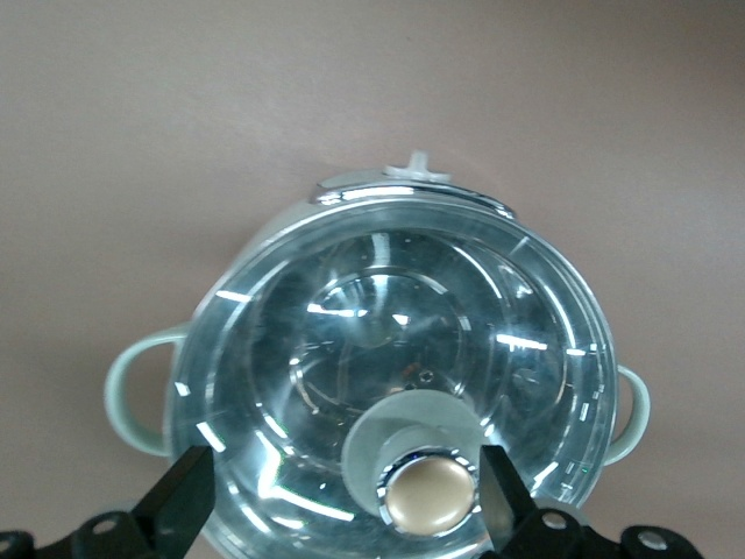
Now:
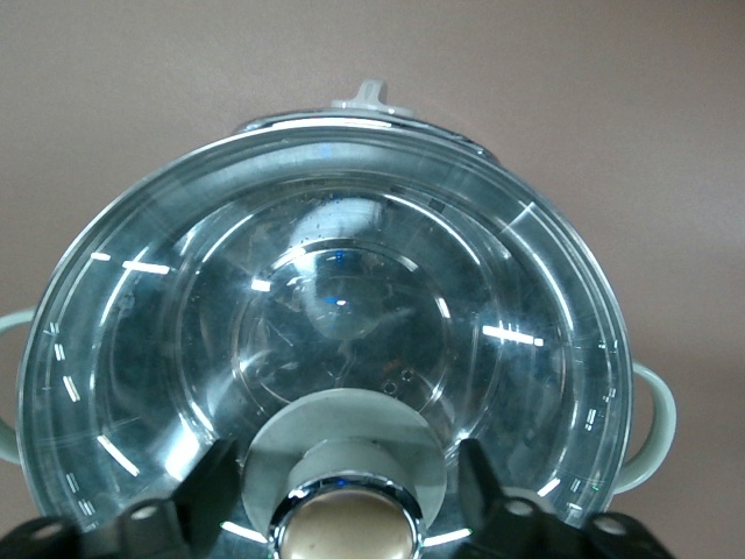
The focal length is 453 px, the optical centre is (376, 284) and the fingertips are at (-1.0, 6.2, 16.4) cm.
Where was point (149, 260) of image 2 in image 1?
[252, 294]
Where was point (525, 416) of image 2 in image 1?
[531, 407]
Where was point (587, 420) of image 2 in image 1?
[581, 412]
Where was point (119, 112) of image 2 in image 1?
[191, 160]
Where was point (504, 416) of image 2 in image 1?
[514, 407]
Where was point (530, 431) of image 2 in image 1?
[534, 420]
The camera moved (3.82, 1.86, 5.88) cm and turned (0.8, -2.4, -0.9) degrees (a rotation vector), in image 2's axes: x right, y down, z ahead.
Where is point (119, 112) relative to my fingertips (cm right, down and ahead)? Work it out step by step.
Match in image 1: (191, 160)
Lens distortion: small
Without the rotation = (191, 160) rotated by (-0.8, 2.4, 0.9) degrees = (215, 166)
Disparity in x = 215 − 119 = 96 px
Pixels from centre = 215 − 376 = -161 px
Depth = (focal length × move right − pixels from centre × move ahead) / disparity = (453 × 3.82 − (-161) × 5.88) / 96 = (1730.46 − (-946.68)) / 96 = 2677.14 / 96 = 27.9 cm
Right of the camera ≈ -16.0 cm
Down from the camera ≈ -10.7 cm
Offset = (right, down, depth) − fingertips = (-16.0, -10.7, 27.9) − (-1.0, 6.2, 16.4) = (-15.0, -16.9, 11.5) cm
Between the fingers? no
